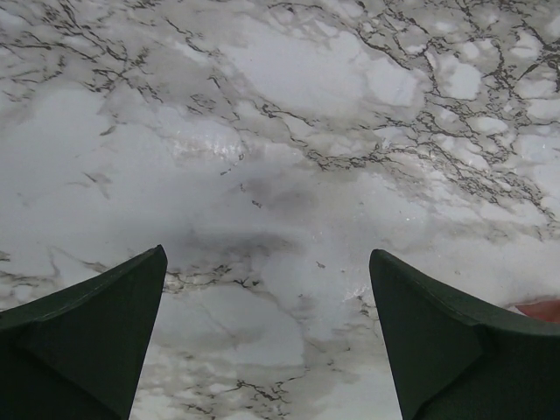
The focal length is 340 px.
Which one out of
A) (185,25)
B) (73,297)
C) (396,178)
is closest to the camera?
(73,297)

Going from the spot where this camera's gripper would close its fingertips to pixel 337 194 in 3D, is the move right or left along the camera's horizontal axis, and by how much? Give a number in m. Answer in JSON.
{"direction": "right", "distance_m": 0.039}

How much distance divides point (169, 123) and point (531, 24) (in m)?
0.223

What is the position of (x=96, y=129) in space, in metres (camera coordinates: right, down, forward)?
(-0.103, -0.046, 0.187)

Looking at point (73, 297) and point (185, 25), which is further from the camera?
point (185, 25)

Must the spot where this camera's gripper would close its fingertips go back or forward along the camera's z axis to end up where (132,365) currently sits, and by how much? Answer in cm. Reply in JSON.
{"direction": "back", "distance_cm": 3.2}

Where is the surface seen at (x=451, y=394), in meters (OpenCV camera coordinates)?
(0.040, 0.042, 0.080)

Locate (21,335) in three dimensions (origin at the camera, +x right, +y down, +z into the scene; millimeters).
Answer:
(-52, 24, 67)

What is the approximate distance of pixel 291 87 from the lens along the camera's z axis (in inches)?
7.69

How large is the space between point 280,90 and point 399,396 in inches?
6.29

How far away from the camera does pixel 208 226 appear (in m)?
0.200

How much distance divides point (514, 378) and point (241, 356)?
0.177 m

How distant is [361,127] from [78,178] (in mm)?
164

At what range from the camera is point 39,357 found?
2.86 inches

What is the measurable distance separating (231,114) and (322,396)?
7.30 inches

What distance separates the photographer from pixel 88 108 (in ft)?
0.609

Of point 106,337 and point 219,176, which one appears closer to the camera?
point 106,337

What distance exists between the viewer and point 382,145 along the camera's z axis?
20.5 centimetres

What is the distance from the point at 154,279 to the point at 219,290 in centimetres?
7.3

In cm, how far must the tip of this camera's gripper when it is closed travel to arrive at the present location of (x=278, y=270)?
6.1

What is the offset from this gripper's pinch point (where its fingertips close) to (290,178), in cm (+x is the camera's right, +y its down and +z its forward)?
(1.1, -4.0, 5.3)

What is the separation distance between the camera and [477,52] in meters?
0.204

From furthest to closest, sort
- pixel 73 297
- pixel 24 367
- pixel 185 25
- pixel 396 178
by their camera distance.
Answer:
1. pixel 396 178
2. pixel 185 25
3. pixel 73 297
4. pixel 24 367

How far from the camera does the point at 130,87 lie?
0.612 feet

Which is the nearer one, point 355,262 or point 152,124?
point 152,124

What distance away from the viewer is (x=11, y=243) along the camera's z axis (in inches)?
7.49

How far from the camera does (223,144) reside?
0.641 ft
